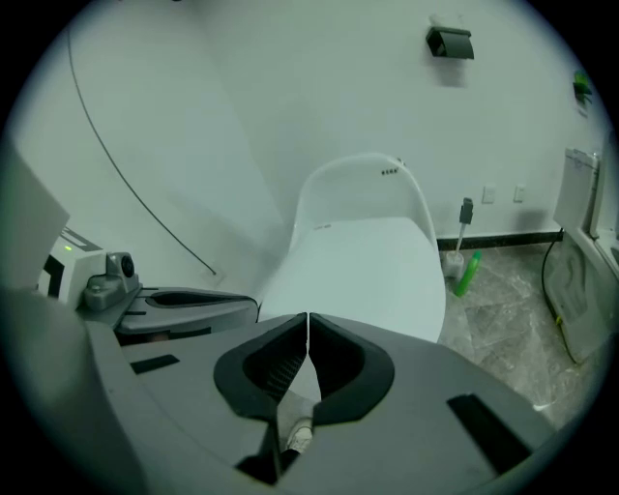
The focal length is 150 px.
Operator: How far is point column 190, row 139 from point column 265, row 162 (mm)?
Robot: 431
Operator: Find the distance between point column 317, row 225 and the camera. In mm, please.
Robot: 483
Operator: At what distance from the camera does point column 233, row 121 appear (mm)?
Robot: 626
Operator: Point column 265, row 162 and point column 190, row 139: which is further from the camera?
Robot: point column 265, row 162
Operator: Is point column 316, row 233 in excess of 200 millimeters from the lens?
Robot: Yes.
